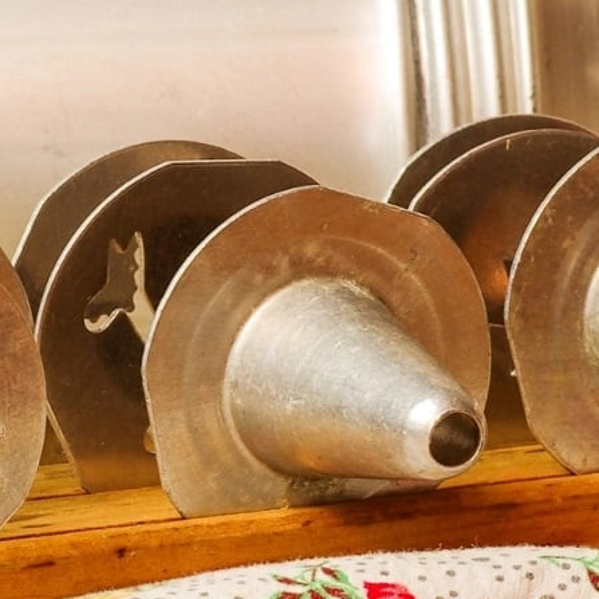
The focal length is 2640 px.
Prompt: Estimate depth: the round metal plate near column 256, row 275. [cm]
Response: 35.4 cm

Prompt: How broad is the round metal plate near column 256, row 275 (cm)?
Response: 4.8 cm

